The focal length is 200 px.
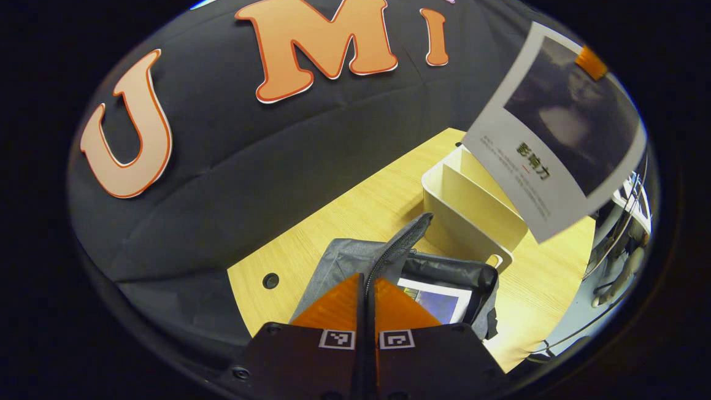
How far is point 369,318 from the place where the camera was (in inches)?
3.28

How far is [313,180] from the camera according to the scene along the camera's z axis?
20.79 inches

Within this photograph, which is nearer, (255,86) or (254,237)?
(255,86)

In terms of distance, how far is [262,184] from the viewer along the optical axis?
42.7cm

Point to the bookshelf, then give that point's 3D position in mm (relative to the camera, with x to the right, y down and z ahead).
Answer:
(468, 210), at (261, 27, 398)

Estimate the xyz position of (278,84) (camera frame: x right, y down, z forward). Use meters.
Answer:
(-0.150, -0.249, 0.294)

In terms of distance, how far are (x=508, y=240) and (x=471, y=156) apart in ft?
0.801

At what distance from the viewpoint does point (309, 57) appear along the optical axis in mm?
285

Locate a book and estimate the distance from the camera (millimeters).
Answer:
(436,301), 297 millimeters

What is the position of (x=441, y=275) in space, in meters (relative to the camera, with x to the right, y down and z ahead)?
(0.168, 0.169, 0.331)

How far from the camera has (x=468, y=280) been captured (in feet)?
0.995

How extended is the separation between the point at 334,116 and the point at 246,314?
63.5 cm

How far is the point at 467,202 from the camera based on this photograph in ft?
1.278

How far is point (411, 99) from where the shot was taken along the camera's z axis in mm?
550

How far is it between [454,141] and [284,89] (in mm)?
724

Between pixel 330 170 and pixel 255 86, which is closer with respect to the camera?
pixel 255 86

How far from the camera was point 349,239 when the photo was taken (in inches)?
18.52

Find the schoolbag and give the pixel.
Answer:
(399, 273)

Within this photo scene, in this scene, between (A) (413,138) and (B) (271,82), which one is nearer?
(B) (271,82)

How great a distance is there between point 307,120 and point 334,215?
328 mm
